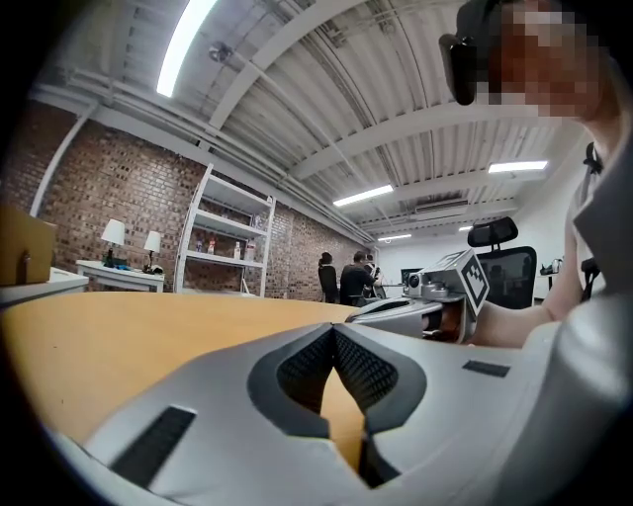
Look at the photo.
Farther one, the point at (303,160) or the point at (212,289)? Reply in plain English.
Of the point at (303,160) and the point at (212,289), the more remote from the camera is the point at (303,160).
Which one is closer up, the point at (310,128) or the point at (286,177)? Reply in plain English.
Of the point at (310,128) and the point at (286,177), the camera is closer to the point at (310,128).
Where along the depth axis is the point at (252,243), counting from the camera? No need to be exact. Reply in plain English.
From the lens, the point at (252,243) is about 1.8 m away.
depth of the point at (389,169)
No need to be exact. Reply in plain English.
The distance between the lens and the point at (389,169) is 2.8 m.
